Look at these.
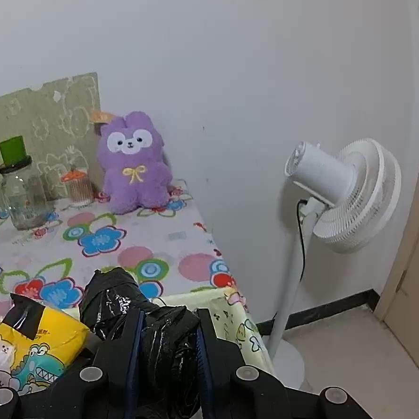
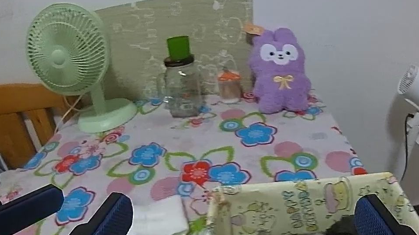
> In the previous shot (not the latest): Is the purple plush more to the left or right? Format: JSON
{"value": "left"}
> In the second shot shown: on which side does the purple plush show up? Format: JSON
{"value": "right"}
